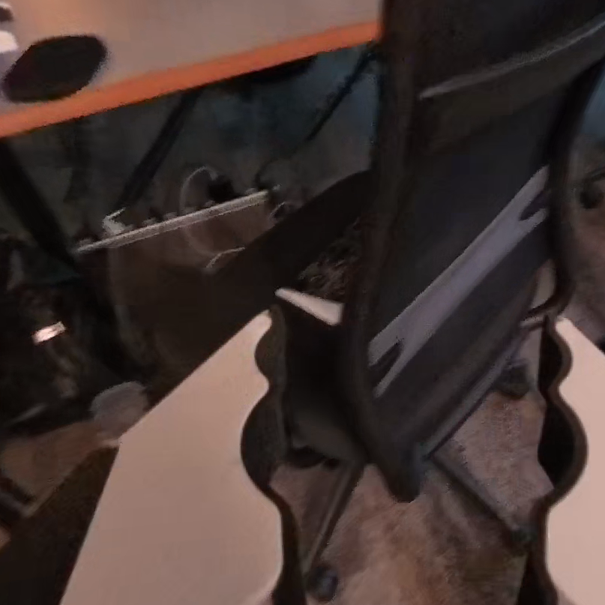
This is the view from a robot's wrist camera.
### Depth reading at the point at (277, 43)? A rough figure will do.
105 cm

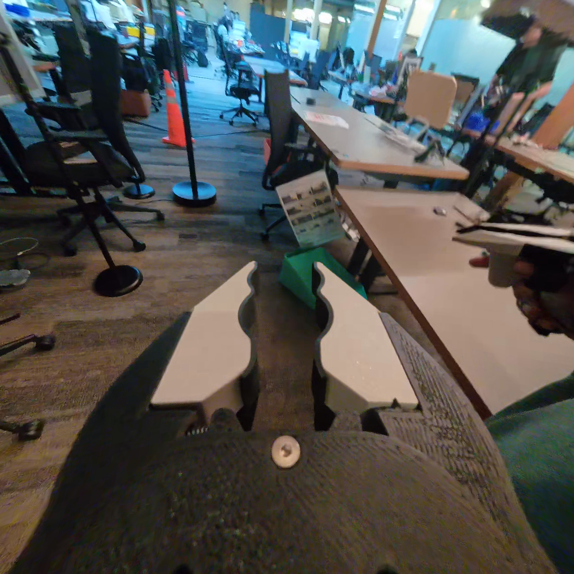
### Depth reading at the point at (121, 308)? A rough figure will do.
132 cm

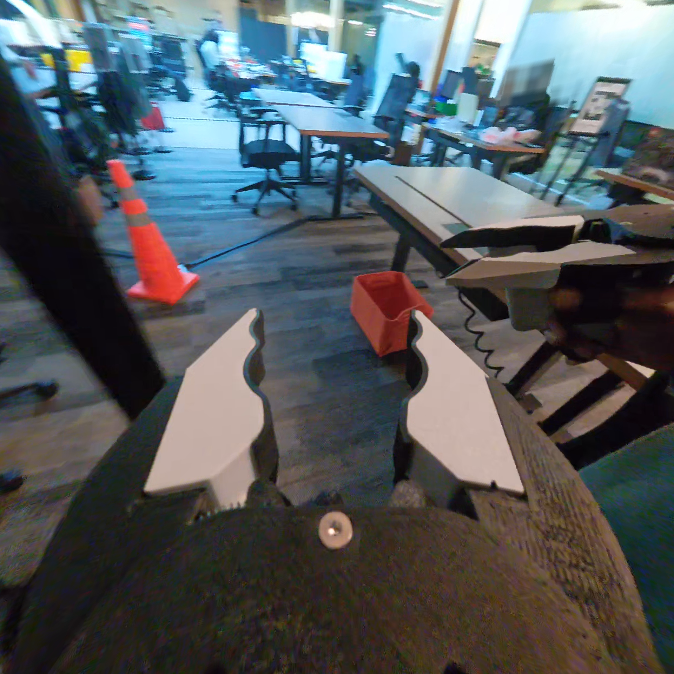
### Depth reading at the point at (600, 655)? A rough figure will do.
4 cm

